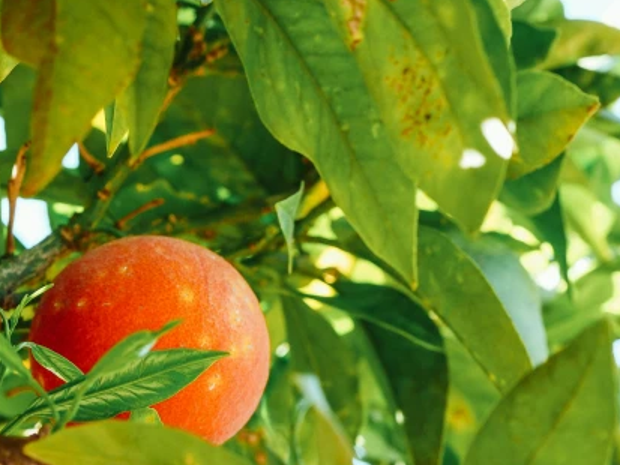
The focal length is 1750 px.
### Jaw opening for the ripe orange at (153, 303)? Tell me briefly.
The ripe orange at (153, 303) measures 2.5 inches across.

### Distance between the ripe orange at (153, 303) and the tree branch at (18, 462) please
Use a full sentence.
The segment joining the ripe orange at (153, 303) and the tree branch at (18, 462) has a length of 7.4 inches.

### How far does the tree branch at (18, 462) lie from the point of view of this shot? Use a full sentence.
Measured from the camera, the tree branch at (18, 462) is 18.1 inches away.

